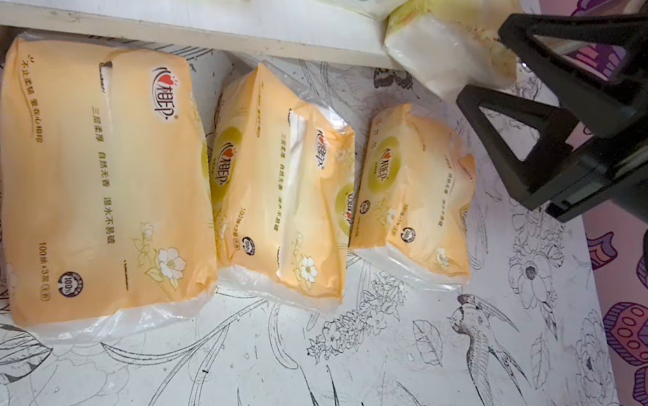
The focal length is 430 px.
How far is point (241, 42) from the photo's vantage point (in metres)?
0.243

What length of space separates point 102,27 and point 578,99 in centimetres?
24.9

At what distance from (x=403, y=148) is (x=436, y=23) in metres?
0.087

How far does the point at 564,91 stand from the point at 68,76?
0.856 ft

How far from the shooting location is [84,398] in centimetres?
19.9

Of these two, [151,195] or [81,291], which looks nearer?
[81,291]

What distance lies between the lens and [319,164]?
0.301m

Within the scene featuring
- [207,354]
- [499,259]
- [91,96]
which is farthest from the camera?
[499,259]

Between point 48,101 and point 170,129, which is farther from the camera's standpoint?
point 170,129

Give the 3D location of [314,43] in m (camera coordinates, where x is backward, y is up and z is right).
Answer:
(-0.276, 0.092, -0.009)

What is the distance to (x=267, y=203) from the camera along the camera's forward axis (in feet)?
0.852

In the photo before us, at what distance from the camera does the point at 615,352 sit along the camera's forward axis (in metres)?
0.684

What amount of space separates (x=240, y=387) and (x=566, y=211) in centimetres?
23.1

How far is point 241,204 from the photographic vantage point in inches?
9.70

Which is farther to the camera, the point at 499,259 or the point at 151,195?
the point at 499,259

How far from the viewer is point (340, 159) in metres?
0.317

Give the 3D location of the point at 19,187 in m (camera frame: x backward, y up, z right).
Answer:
(-0.165, 0.007, -0.133)

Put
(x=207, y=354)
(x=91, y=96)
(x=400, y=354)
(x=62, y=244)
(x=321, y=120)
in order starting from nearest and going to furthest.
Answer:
(x=62, y=244), (x=91, y=96), (x=207, y=354), (x=321, y=120), (x=400, y=354)

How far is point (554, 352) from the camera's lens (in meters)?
0.544

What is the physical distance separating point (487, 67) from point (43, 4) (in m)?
0.284

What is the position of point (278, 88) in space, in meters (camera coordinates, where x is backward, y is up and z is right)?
(-0.288, 0.070, -0.033)

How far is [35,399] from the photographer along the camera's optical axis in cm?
18.3

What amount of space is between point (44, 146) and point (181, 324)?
0.124m
